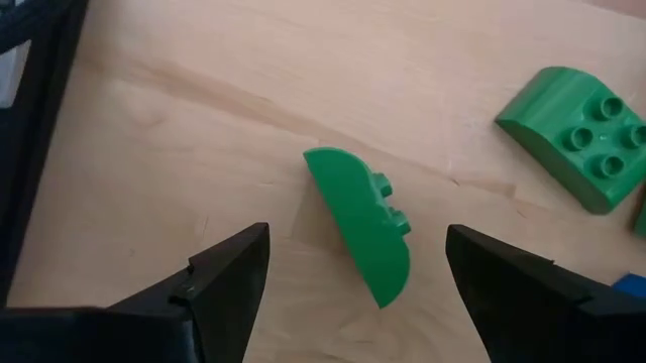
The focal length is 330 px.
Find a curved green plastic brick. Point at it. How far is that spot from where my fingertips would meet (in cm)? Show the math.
Where the fingertips would meet: pixel (356, 241), depth ≈ 11.0 cm
Curved green plastic brick: pixel (364, 224), depth ≈ 12.5 cm
Forward = object depth - fingertip depth = 12.5 - 11.0 = 1.5 cm
Right of the fingertips ≈ 0.5 cm
Down from the fingertips ≈ -0.4 cm
Straight-line distance = √(forward² + right² + down²) = √(1.5² + 0.5² + (-0.4)²) = 1.6 cm
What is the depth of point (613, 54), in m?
0.151
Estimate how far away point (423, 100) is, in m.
0.152
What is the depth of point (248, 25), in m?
0.152
